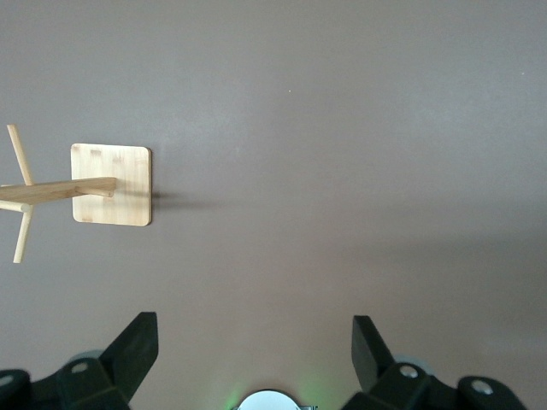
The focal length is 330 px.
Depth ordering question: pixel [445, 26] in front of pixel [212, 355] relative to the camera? yes
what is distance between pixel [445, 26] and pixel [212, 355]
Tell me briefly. Around 80.5 centimetres.
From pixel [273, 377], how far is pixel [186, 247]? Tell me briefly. Close to 34.0 centimetres.
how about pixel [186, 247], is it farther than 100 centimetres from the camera no
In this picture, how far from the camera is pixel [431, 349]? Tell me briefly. It's about 69.4 centimetres away.
